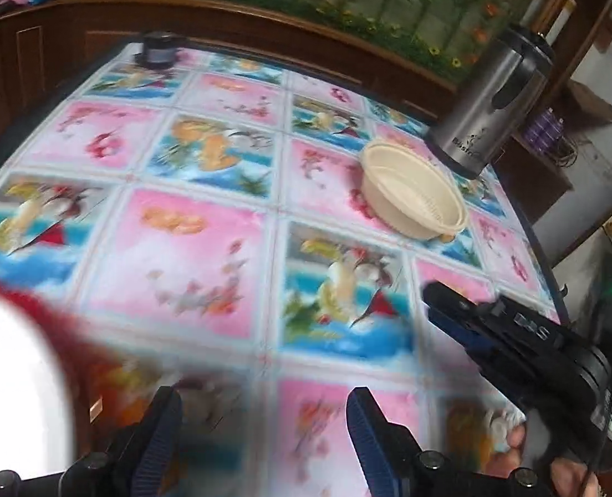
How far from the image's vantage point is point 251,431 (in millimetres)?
190

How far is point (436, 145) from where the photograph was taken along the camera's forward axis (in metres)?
0.563

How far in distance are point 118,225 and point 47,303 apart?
89mm

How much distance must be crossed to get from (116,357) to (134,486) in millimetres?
151

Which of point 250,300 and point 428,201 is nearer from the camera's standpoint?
point 250,300

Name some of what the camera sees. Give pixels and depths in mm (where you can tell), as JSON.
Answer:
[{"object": "cream bowl", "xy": [411, 201]}, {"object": "table", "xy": [185, 261], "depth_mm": 253}, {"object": "steel flask", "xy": [489, 101], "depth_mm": 465}]

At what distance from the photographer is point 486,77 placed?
1.480ft

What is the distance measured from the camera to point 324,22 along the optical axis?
1072 mm

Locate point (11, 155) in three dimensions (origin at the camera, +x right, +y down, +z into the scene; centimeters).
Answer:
(-30.3, -11.7, 25.4)

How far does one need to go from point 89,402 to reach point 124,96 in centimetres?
38.0

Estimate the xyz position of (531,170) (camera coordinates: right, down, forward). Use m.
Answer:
(1.048, -0.403, 1.312)

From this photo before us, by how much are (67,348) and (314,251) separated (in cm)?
21.6

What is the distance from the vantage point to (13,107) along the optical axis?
941 millimetres

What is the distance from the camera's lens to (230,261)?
10.53 inches

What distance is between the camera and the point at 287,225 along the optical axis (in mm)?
314

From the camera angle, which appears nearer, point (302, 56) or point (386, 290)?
point (386, 290)

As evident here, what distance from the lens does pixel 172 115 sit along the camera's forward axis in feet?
1.218

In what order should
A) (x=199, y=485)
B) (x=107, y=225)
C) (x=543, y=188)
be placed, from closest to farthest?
1. (x=199, y=485)
2. (x=107, y=225)
3. (x=543, y=188)
